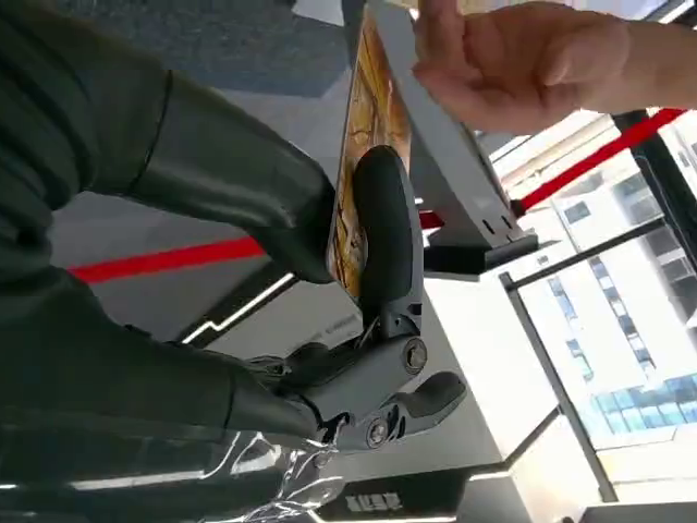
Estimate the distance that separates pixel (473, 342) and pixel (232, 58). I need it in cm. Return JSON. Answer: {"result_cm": 253.6}
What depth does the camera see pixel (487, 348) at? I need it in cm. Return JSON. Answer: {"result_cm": 348.2}
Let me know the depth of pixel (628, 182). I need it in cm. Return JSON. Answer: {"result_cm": 331.8}
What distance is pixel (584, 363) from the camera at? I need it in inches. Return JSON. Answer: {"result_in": 145.9}
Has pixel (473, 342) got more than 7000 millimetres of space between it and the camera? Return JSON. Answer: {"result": false}
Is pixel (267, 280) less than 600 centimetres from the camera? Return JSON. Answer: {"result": true}
